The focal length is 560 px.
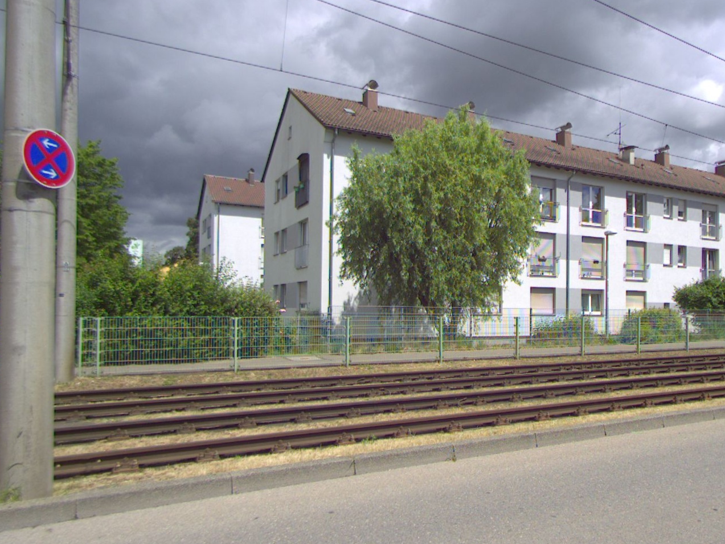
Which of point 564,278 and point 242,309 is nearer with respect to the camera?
point 242,309

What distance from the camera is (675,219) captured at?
106ft

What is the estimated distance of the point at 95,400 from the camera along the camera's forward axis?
8.31 metres

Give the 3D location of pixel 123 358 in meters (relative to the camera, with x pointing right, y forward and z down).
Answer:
(-5.41, 13.42, 1.90)

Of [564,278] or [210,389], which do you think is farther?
[564,278]

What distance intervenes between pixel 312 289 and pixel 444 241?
761 centimetres

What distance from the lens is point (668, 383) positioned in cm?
1039

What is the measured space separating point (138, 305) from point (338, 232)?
8004mm

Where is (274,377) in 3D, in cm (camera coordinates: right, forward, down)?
(-166, 1093, 194)

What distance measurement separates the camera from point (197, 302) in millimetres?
13553

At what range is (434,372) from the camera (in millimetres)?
12334

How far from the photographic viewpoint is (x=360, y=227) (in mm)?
18896

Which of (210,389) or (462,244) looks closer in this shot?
(210,389)

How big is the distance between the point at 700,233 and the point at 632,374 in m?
27.8

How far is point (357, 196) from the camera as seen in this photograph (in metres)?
19.1

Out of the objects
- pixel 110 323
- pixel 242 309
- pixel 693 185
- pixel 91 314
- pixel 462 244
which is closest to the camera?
pixel 91 314

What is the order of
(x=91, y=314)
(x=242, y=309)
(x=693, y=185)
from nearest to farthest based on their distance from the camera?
(x=91, y=314), (x=242, y=309), (x=693, y=185)

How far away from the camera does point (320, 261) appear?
23.7 metres

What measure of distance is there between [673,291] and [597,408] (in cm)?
2564

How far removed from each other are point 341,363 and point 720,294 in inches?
940

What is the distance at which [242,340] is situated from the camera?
14.4 metres

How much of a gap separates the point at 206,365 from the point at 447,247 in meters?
9.97

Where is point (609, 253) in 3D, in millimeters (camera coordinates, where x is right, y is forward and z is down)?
(13869, 30205, -1000)
